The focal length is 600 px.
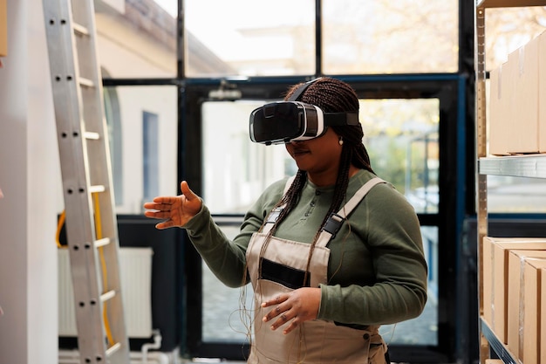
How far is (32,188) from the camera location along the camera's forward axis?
9.31 ft

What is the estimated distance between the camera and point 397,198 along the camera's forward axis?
1.54 m

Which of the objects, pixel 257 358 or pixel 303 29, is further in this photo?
pixel 303 29

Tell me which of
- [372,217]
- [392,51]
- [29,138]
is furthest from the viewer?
[392,51]

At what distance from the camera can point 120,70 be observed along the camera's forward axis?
378 centimetres

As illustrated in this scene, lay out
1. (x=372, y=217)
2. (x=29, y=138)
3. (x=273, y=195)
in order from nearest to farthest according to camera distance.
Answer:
(x=372, y=217)
(x=273, y=195)
(x=29, y=138)

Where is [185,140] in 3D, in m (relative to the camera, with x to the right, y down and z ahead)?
(-0.55, -0.26, 3.78)

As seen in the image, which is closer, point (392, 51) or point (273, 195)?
point (273, 195)

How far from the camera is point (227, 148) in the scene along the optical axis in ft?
12.5

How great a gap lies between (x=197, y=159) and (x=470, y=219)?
1705 mm

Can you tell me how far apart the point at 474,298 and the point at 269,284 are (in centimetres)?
225

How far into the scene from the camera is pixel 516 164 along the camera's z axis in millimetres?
1488

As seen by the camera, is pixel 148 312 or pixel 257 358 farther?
pixel 148 312

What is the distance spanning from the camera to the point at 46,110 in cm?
295

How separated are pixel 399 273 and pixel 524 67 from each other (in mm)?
582

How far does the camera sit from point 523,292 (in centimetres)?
143

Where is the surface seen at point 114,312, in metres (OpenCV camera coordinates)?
(-0.81, 0.67, 3.07)

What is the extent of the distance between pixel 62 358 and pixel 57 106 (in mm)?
1799

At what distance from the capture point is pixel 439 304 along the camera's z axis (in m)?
3.61

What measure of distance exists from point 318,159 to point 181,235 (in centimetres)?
232

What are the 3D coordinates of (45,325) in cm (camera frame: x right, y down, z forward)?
(-112, 70, 295)

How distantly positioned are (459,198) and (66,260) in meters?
2.47

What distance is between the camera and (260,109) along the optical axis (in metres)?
1.65
